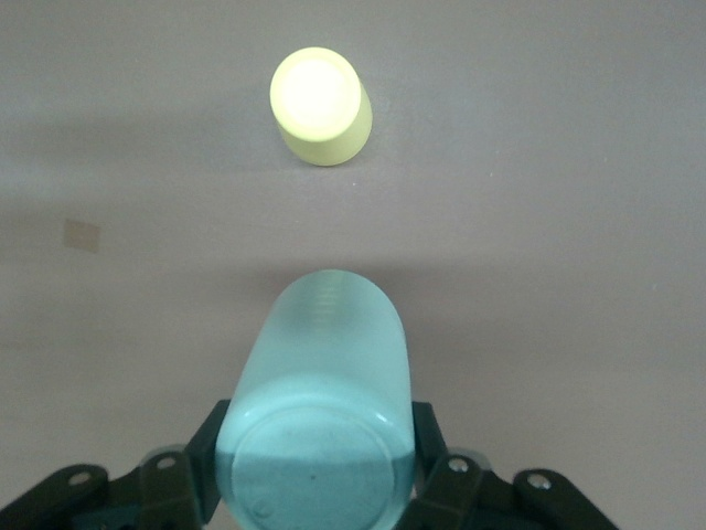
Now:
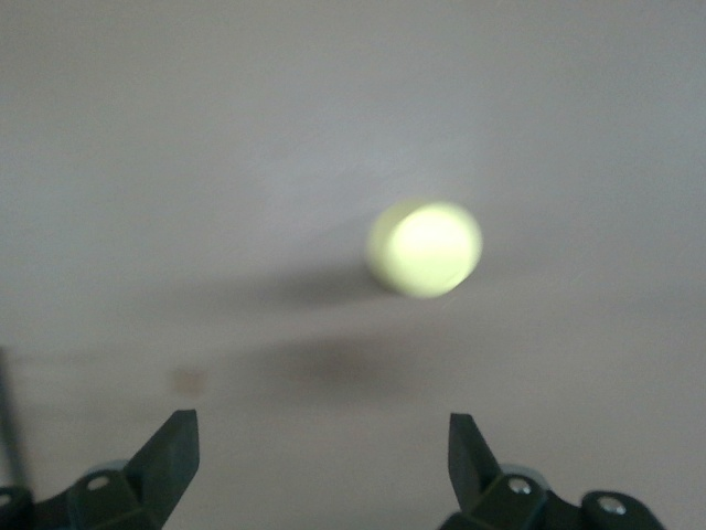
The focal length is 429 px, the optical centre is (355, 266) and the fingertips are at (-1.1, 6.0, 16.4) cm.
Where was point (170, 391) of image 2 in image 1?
[62, 242]
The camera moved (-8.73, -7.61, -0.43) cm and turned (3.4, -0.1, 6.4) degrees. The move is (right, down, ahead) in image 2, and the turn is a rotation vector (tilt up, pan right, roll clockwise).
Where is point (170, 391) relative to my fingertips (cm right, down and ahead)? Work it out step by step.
In image 1: (62, 242)
Lens distortion: small
Corrected for the turn = (62, 242) rotated by (-3.4, 0.1, -6.4) degrees = (63, 300)
Shift in x = 63 - 170 = -107 px
Pixels from centre = 63 - 355 = -292 px
Depth = (focal length * move right - pixels from centre * move ahead) / shift = (429 * (-8.73) - (-292) * (-0.43)) / (-107) = (-3745.17 - 125.56) / (-107) = -3870.73 / (-107) = 36.2 cm
Right of the camera: about -15.9 cm
Down from the camera: about 10.7 cm
Offset = (right, down, depth) - fingertips = (-15.9, 10.7, 36.2) - (-1.1, 6.0, 16.4) = (-14.8, 4.7, 19.8) cm
Between the fingers? no
